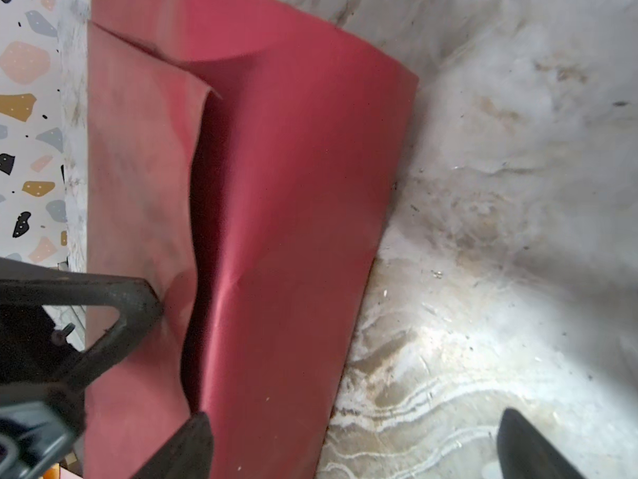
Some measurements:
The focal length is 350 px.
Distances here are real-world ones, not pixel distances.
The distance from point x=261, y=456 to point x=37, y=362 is 0.10 meters.
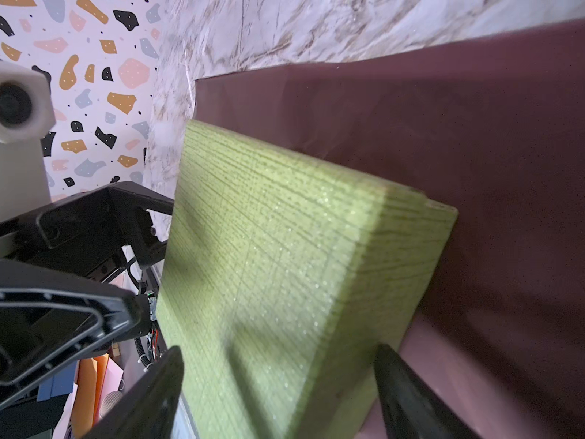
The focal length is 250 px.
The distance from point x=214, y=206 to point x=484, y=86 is 0.12 meters.
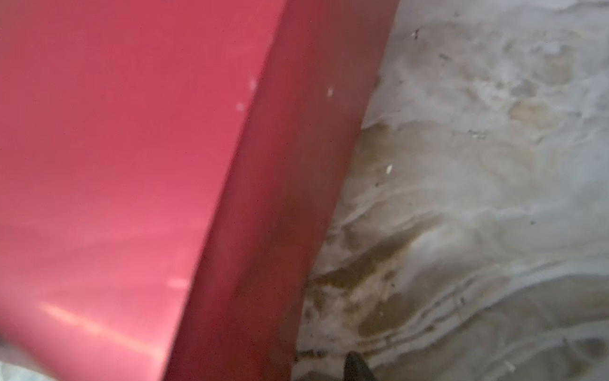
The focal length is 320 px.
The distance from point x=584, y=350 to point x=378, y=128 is 0.08 meters.
